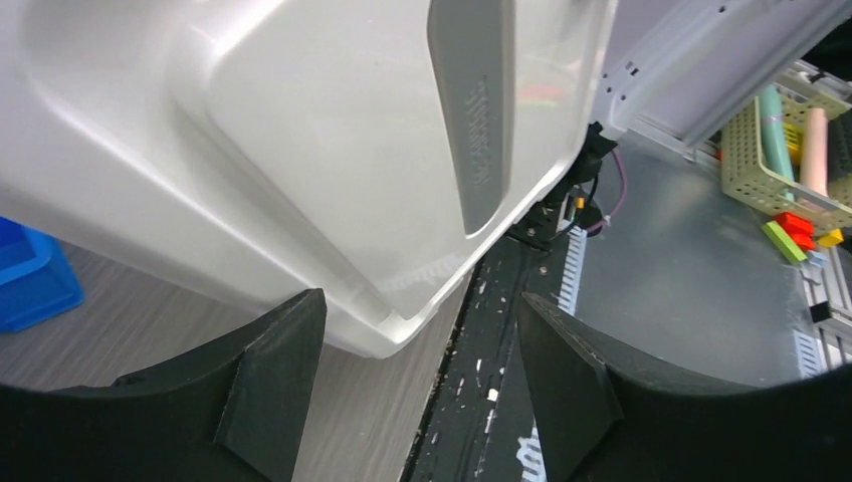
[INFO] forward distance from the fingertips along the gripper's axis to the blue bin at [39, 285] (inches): 4
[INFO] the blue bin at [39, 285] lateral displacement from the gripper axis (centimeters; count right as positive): -30
